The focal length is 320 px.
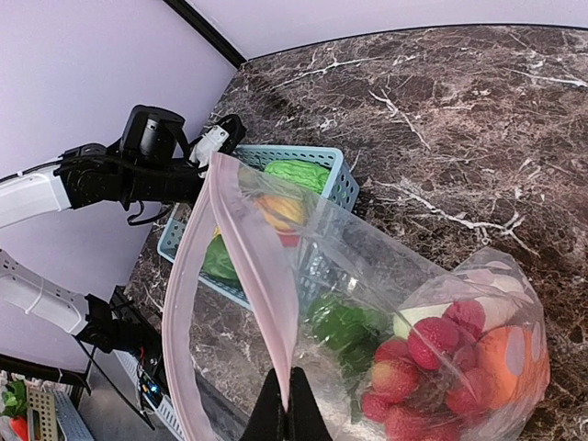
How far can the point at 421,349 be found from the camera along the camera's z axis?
0.738 feet

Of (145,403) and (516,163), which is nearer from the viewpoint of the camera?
(516,163)

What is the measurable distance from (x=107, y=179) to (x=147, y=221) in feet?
1.351

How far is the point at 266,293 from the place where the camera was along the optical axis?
3.78 inches

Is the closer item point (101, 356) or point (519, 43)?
point (519, 43)

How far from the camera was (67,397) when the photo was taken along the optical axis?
0.654 meters

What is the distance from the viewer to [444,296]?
0.856ft

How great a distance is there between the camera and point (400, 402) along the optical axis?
0.704 ft

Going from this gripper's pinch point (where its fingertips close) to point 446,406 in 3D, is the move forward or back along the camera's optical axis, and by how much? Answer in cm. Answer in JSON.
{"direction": "forward", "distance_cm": 10.9}

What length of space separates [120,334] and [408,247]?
517mm

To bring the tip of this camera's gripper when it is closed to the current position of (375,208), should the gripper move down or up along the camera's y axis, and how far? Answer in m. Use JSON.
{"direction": "up", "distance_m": 0.068}

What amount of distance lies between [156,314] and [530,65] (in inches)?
30.88

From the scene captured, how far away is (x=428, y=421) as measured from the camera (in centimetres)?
20.2

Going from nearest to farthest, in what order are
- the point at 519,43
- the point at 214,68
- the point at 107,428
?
the point at 519,43
the point at 107,428
the point at 214,68

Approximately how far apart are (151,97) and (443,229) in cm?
71.5

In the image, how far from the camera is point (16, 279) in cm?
34.8

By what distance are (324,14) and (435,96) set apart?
334 millimetres

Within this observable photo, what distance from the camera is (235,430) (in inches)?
14.45

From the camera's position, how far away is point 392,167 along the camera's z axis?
404 millimetres

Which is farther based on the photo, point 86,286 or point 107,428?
point 86,286

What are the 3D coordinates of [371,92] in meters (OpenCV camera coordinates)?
(0.144, -0.214, 0.483)

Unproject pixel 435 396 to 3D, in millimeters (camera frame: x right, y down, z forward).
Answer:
(122, 142, 208)

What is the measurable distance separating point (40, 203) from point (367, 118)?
481mm

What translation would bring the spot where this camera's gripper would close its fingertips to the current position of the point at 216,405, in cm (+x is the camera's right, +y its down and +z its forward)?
(-10.3, 22.1, 31.0)

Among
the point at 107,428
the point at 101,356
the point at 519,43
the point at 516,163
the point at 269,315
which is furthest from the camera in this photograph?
the point at 101,356

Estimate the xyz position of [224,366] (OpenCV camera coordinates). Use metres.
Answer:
(-0.090, 0.214, 0.426)

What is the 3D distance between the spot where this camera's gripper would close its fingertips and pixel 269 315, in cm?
2.4
